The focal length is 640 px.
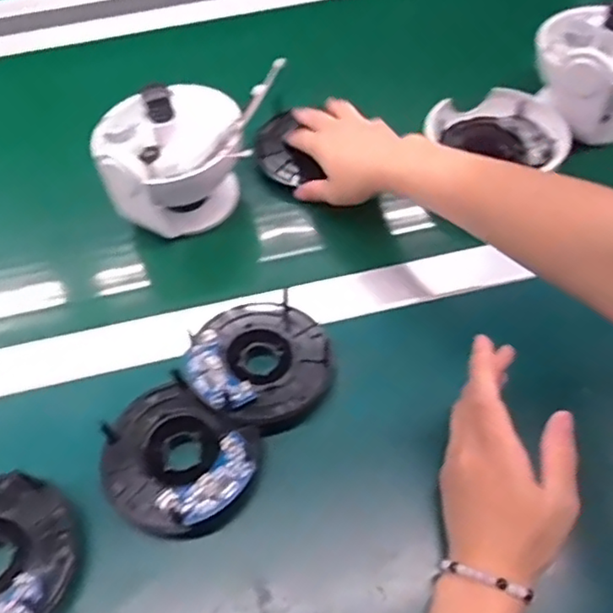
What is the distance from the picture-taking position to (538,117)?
57.9 cm

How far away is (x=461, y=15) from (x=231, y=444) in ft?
2.260

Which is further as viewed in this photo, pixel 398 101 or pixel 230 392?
pixel 398 101

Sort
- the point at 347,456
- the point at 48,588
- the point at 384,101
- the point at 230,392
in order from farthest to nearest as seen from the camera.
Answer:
the point at 384,101, the point at 347,456, the point at 230,392, the point at 48,588

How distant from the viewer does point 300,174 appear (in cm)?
56.9

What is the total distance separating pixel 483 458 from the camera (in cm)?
35.5

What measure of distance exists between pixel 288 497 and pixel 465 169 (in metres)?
0.335

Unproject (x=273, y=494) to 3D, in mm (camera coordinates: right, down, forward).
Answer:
(-31, 173, 591)

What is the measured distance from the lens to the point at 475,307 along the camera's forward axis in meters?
0.503

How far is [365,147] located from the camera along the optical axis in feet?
1.629

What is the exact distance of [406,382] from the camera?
0.547 metres

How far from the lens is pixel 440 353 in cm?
52.9

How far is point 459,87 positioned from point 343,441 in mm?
622

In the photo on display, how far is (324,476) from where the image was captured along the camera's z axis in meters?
0.587

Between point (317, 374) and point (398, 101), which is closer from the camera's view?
point (317, 374)

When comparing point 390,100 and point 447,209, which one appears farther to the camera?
point 390,100

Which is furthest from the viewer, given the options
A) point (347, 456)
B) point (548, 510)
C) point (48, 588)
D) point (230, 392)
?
point (347, 456)

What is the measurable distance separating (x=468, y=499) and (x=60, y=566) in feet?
0.805

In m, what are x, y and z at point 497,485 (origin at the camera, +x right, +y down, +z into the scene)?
(0.105, 0.098, 0.352)

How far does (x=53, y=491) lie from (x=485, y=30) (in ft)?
2.630

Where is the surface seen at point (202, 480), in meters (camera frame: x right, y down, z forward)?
(-0.065, 0.109, 0.402)

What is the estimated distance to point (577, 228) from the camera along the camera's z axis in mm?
368

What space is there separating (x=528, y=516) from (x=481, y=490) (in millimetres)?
27
